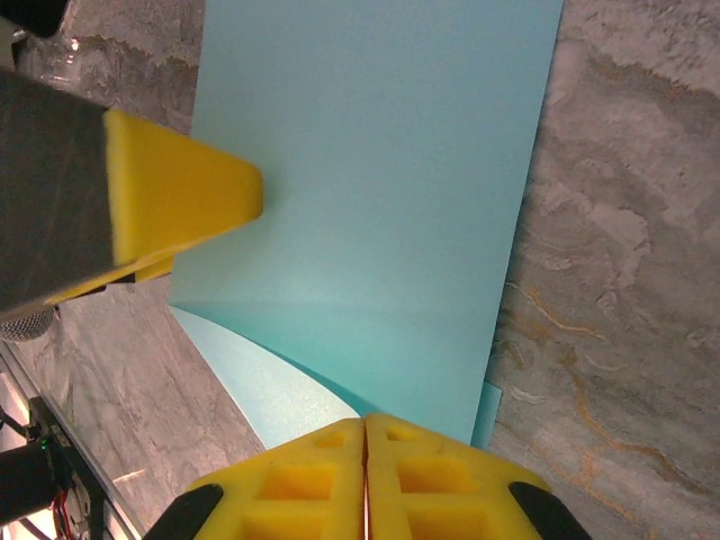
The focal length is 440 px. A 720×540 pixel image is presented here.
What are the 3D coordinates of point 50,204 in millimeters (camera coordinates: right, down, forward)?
(-70, -15, 98)

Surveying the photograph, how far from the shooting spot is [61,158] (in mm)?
97

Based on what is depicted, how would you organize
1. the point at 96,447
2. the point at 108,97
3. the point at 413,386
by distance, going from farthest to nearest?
the point at 96,447, the point at 108,97, the point at 413,386

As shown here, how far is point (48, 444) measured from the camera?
41.7 cm

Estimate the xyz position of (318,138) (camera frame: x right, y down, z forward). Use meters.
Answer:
(-0.015, -0.046, 0.154)

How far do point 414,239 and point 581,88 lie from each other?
5.7 centimetres

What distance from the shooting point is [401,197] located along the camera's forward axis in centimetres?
13.5

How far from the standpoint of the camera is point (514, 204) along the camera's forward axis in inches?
4.47

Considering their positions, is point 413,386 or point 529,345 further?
point 413,386

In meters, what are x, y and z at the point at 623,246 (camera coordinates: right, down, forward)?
(0.059, -0.005, 0.098)

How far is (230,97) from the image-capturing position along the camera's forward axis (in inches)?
7.37

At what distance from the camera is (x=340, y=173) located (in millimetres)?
148

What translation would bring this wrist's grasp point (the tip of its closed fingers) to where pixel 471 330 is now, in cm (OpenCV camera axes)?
(3.0, -1.9, 3.0)

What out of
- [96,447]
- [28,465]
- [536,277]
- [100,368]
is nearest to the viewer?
[536,277]

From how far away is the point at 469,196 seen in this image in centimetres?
12.1

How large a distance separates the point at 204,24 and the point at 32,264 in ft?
0.506

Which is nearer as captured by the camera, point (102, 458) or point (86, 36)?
point (86, 36)

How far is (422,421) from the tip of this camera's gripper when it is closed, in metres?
0.047

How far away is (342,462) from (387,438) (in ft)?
0.041

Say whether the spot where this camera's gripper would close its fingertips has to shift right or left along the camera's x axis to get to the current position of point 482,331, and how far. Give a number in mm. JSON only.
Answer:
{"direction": "right", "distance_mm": 32}

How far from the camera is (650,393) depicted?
0.096 metres

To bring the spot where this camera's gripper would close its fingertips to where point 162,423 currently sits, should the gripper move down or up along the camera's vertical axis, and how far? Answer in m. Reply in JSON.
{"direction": "down", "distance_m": 0.060}

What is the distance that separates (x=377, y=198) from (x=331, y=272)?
31mm

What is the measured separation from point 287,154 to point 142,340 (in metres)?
0.188

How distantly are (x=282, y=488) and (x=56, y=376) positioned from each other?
1.542ft

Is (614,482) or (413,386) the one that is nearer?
(614,482)

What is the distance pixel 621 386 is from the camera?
10.0cm
